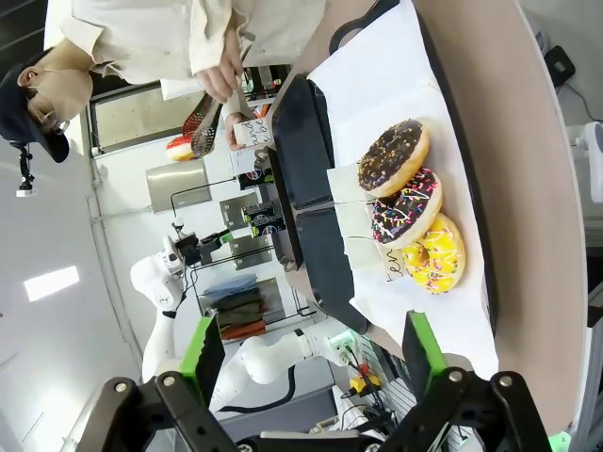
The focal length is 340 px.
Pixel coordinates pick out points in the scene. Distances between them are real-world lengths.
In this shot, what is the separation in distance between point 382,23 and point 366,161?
16.3cm

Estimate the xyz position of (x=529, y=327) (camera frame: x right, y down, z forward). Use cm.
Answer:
(21.7, 9.1, 26.8)

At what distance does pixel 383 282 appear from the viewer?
47.7 cm

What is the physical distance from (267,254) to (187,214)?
1.239 metres

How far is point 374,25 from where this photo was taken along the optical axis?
0.336 meters

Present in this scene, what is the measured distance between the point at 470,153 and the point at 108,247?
15.715ft

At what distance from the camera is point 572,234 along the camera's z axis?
20.7cm

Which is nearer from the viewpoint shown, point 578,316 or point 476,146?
point 578,316

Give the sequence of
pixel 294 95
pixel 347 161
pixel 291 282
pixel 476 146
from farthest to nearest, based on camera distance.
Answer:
pixel 291 282
pixel 294 95
pixel 347 161
pixel 476 146

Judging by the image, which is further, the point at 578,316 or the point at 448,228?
the point at 448,228

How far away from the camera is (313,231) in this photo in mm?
803

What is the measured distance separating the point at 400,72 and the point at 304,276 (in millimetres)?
736

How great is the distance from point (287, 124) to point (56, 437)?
337.6cm

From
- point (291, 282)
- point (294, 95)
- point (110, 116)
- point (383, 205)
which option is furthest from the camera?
point (110, 116)

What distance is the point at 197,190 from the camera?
4.510 meters

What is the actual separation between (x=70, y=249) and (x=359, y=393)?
3.621 m

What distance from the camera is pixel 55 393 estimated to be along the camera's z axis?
7.807 ft

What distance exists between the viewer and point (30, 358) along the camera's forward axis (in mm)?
2220

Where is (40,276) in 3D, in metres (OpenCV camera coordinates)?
(-2.638, 0.442, 2.710)

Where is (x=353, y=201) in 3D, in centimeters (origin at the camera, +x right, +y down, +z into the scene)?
(7.2, -4.3, 47.3)

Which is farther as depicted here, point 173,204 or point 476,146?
point 173,204

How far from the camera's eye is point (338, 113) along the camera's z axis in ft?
1.606

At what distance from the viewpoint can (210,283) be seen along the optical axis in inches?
175.16
